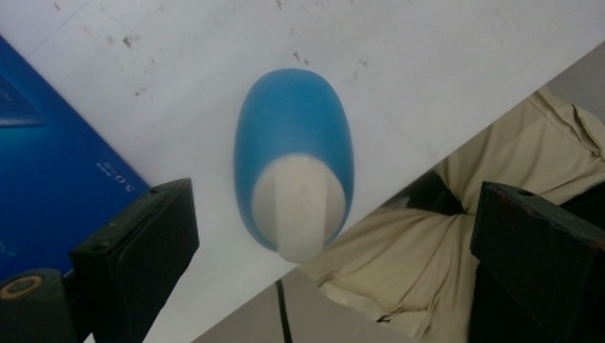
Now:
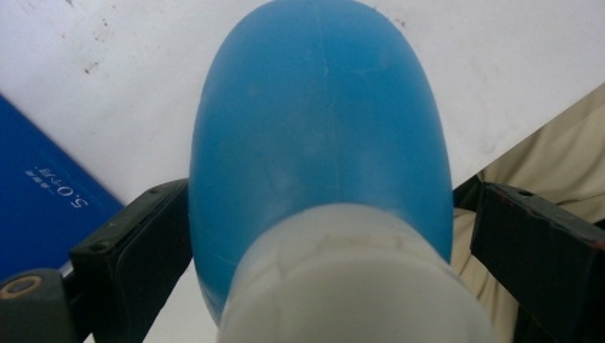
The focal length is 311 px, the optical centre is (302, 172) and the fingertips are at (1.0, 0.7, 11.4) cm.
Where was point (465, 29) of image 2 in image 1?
[410, 67]
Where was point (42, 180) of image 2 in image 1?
[106, 170]
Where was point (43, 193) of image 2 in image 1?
[106, 179]
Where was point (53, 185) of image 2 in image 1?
[113, 174]
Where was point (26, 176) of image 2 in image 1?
[97, 166]
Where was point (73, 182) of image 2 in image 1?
[124, 172]
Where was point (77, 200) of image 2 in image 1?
[128, 186]
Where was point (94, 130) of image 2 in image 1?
[138, 136]
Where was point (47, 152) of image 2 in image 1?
[106, 151]
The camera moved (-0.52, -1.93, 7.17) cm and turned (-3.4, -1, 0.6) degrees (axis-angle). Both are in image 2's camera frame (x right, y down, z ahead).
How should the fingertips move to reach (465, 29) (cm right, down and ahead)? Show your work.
In image 1: (410, 67)
Lens distortion: small
Without the rotation = (410, 67) rotated by (3.4, 1, -0.6) degrees = (417, 44)
Disparity in x = 417 - 465 = -48 px
Pixels from centre = 417 - 302 = 115 px
Depth = (focal length * move right - pixels from centre * move ahead) / disparity = (311 * (-0.52) - 115 * 7.17) / (-48) = (-161.72 - 824.55) / (-48) = -986.27 / (-48) = 20.5 cm
Right of the camera ~ 10.8 cm
Down from the camera ~ -9.6 cm
From the fingertips = (right, down, depth) - fingertips = (10.8, -9.6, 20.5) - (1.0, 0.7, 11.4) = (9.8, -10.3, 9.1) cm
Between the fingers? no
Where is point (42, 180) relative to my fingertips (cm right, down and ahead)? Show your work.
In image 1: (106, 170)
Lens distortion: small
Without the rotation = (106, 170) rotated by (3.4, 1, -0.6) degrees = (113, 154)
Disparity in x = 113 - 42 = 71 px
Pixels from centre = 113 - 302 = -189 px
Depth = (focal length * move right - pixels from centre * move ahead) / disparity = (311 * (-0.52) - (-189) * 7.17) / 71 = (-161.72 - (-1355.13)) / 71 = 1193.41 / 71 = 16.8 cm
Right of the camera ~ -14.2 cm
Down from the camera ~ 0.5 cm
From the fingertips = (right, down, depth) - fingertips = (-14.2, 0.5, 16.8) - (1.0, 0.7, 11.4) = (-15.2, -0.2, 5.4) cm
Between the fingers? no
